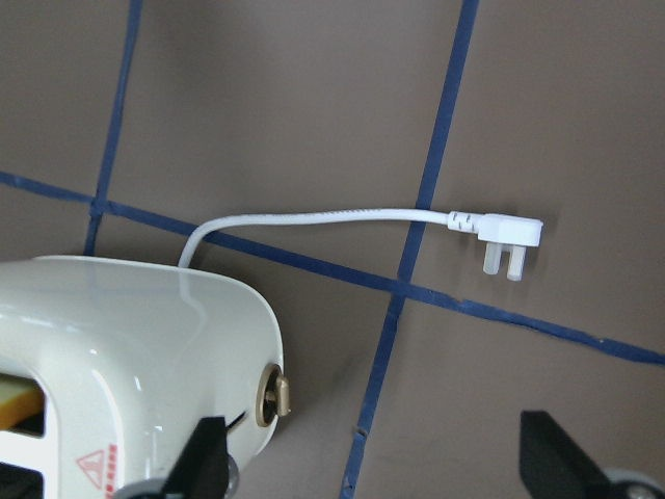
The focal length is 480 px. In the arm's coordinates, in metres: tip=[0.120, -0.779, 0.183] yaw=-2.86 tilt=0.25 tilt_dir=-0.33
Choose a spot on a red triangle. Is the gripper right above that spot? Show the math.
Red triangle: pixel (90, 463)
Going straight down, the gripper lands at: (406, 340)
Gap right in the image ≈ -0.119 m
Gap up in the image ≈ -0.027 m
Image right, in the arm's axes = (cos(yaw), sin(yaw)) = (cos(-2.86), sin(-2.86)) = (-0.961, -0.278)
Image up, in the arm's axes = (-sin(yaw), cos(yaw)) = (0.278, -0.961)
Move = gap right × image right + gap up × image up = -0.119 × (-0.961, -0.278) + (-0.027) × (0.278, -0.961) = (0.107, 0.059) m
Target = tip + move = (0.120, -0.779) + (0.107, 0.059) = (0.227, -0.720) m
Length of the move = √(0.107² + 0.059²) = 0.122 m
Lined up (within 0.02 m)? 0.122 ≥ 0.02, so no
